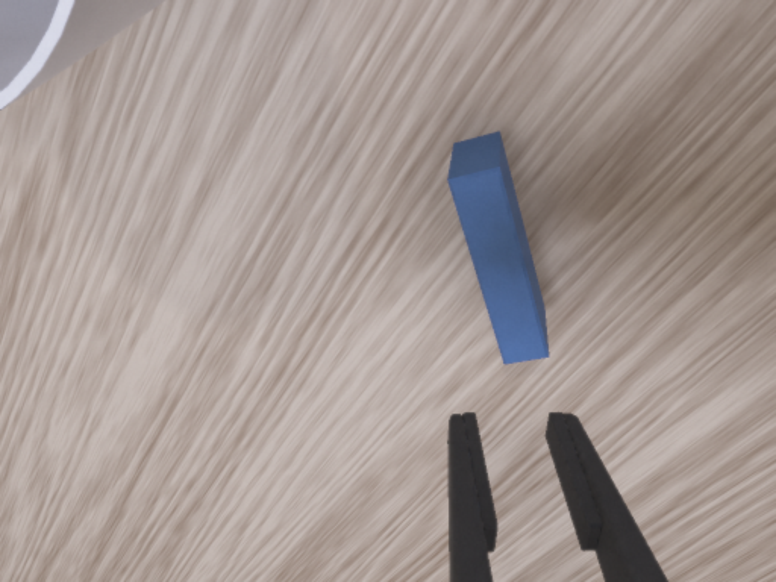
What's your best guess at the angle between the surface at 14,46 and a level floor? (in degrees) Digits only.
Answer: 86
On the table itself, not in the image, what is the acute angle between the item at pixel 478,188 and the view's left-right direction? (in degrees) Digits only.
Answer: 71
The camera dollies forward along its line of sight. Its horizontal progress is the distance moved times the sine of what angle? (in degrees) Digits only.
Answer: 34
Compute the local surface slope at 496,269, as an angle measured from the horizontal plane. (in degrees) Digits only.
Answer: 0
